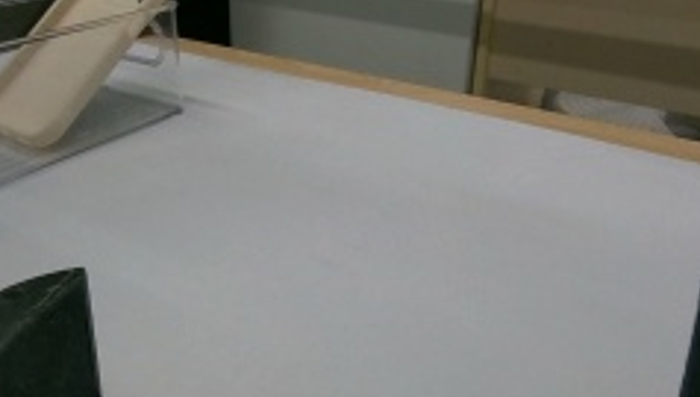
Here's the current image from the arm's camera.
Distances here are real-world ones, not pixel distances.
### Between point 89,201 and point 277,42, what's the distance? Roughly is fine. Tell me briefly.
approx 61 in

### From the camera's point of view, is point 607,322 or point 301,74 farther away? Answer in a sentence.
Point 301,74 is further away.

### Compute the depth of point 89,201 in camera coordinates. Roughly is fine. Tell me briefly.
About 13 in from the camera.

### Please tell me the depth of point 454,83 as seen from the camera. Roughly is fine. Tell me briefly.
About 62 in.

